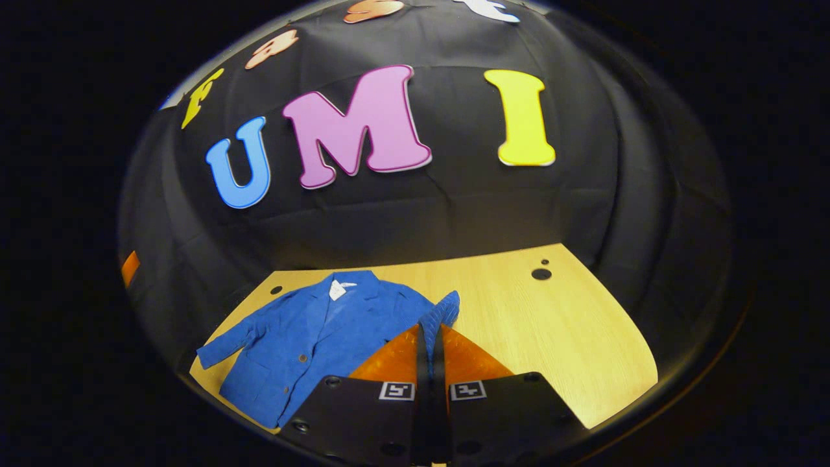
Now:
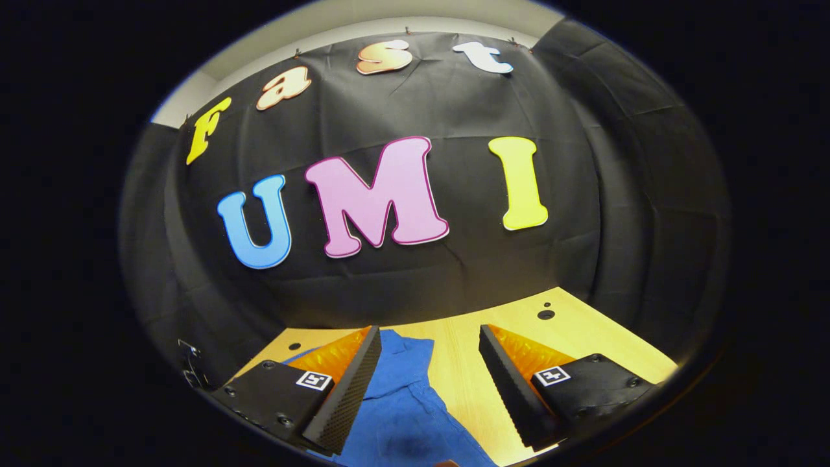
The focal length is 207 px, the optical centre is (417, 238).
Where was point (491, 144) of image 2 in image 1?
[488, 74]
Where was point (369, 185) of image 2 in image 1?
[344, 113]
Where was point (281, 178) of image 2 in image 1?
[262, 118]
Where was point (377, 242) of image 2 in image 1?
[352, 170]
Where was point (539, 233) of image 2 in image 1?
[543, 175]
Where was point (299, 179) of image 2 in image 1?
[278, 117]
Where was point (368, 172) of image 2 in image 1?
[343, 100]
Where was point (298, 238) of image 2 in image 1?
[276, 173]
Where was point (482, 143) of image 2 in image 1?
[477, 73]
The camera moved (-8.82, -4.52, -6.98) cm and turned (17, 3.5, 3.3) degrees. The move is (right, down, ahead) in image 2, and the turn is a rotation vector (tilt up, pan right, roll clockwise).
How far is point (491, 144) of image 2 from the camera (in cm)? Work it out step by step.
In image 1: (488, 74)
Lens distortion: too large to triangulate
Depth ≈ 49.4 cm
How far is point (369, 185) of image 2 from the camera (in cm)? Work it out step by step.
In image 1: (344, 113)
Lens distortion: too large to triangulate
Depth ≈ 52.5 cm
